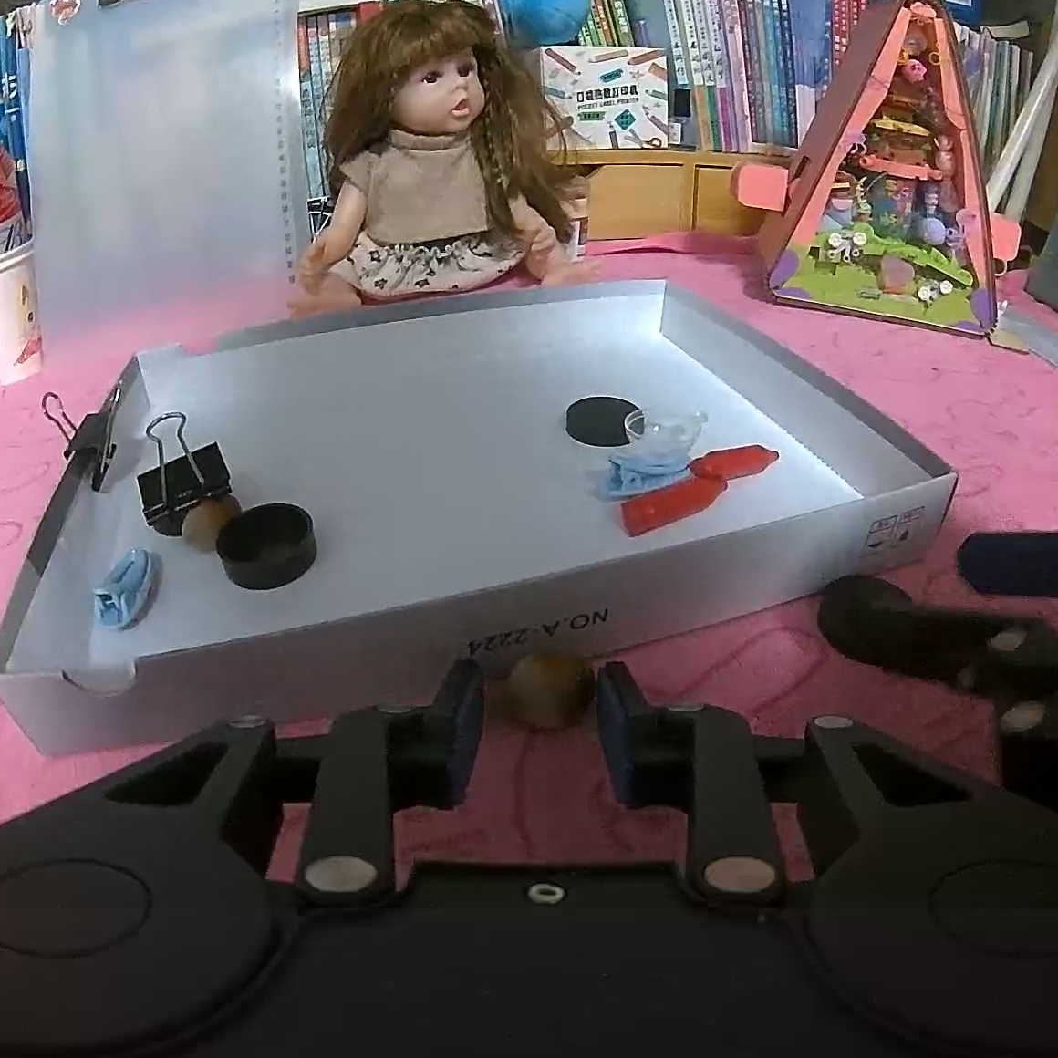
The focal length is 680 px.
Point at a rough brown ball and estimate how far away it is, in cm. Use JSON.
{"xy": [547, 687], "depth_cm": 16.3}
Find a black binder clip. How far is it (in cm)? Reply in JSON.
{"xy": [186, 482], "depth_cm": 21.4}
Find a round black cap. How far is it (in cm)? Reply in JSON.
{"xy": [265, 544], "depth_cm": 21.4}
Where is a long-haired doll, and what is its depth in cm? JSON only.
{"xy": [430, 183], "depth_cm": 44.0}
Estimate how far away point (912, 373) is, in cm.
36.3
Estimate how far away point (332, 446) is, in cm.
27.8
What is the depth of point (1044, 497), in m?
0.255
